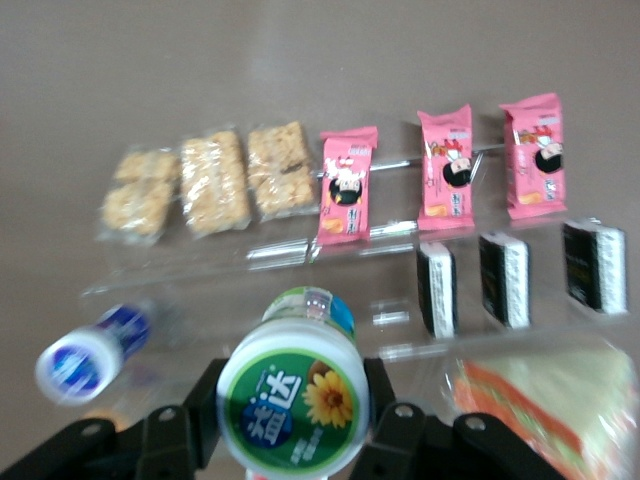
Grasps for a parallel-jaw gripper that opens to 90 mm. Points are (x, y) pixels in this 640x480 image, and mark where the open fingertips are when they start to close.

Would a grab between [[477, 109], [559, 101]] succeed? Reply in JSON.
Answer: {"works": false, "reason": "off_balance"}

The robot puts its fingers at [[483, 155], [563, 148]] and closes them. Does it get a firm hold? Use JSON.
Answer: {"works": true}

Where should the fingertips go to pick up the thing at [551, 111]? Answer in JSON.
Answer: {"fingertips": [[484, 159], [565, 164]]}

